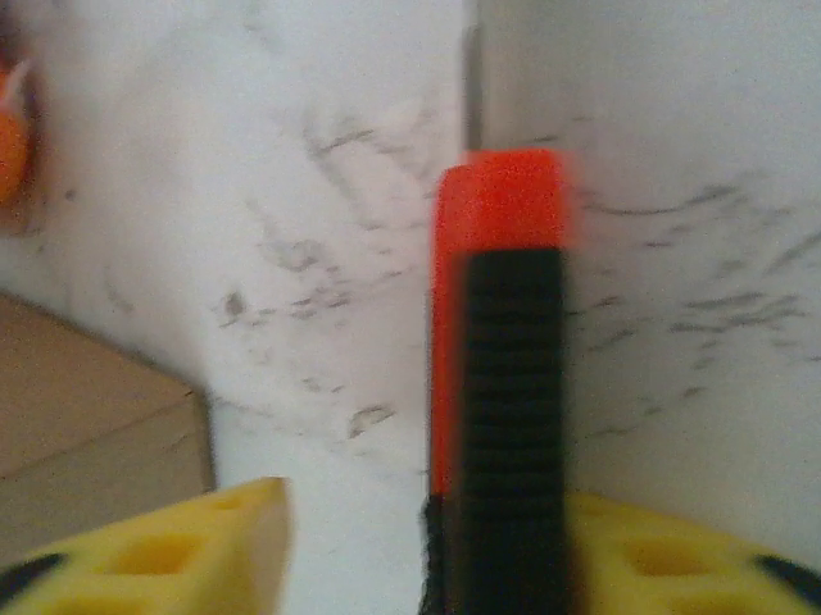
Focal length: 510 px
**Question:** how far r the fingers from the brown cardboard box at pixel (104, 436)
**Answer:** 77 mm.

